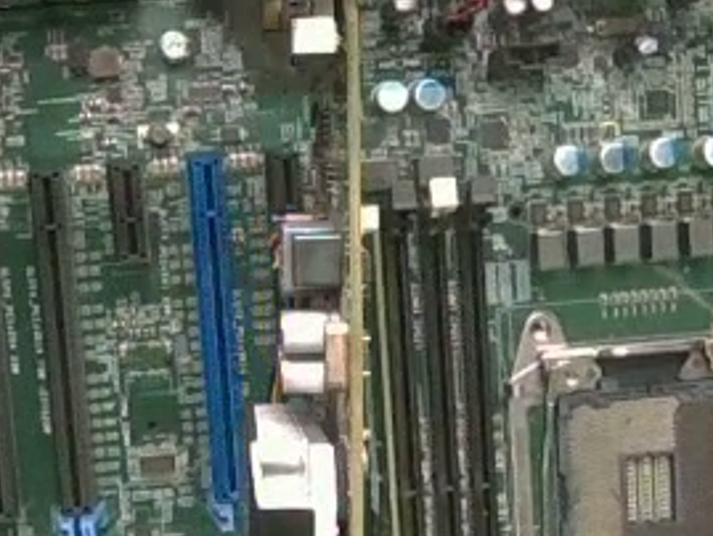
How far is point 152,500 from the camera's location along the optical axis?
0.903 ft

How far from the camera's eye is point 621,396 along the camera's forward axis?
29.4 cm

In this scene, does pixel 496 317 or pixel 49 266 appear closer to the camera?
pixel 49 266

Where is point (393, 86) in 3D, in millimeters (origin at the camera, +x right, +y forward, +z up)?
(9, 275, 47)

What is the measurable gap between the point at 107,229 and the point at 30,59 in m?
0.05

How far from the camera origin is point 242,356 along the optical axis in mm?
276

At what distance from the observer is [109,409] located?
0.27 m

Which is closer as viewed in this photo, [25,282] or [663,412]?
[25,282]

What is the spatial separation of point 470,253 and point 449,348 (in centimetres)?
2.6

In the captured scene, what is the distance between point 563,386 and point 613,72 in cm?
8.6

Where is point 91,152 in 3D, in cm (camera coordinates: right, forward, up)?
(-6.9, 26.8, 3.0)

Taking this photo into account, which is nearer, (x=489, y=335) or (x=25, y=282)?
(x=25, y=282)

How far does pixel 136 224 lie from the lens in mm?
263

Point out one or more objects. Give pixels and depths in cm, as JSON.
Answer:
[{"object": "empty processor socket", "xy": [642, 489], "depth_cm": 29.8}, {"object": "gpu", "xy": [308, 500], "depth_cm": 13.1}]

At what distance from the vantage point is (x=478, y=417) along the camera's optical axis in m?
0.29

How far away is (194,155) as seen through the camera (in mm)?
271

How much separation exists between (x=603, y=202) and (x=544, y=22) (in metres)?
0.05

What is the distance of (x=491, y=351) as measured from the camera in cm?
28.9
